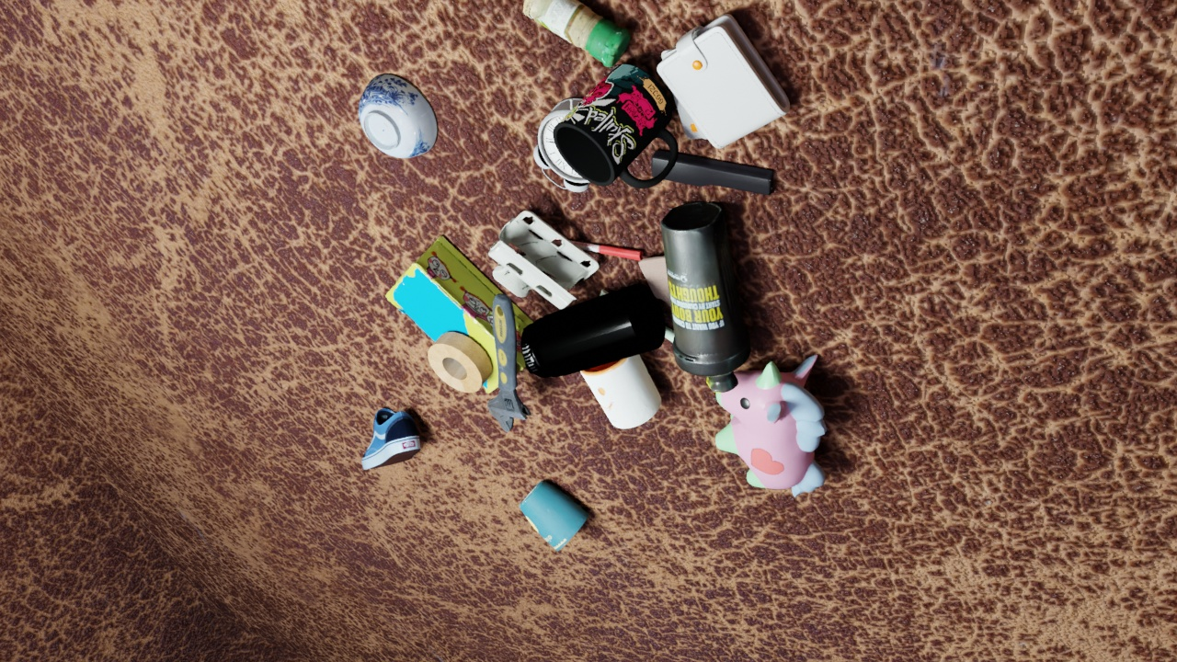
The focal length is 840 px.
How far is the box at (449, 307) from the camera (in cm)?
124.4
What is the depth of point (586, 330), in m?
1.062
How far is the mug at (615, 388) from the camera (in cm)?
117.0
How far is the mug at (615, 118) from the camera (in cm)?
87.9
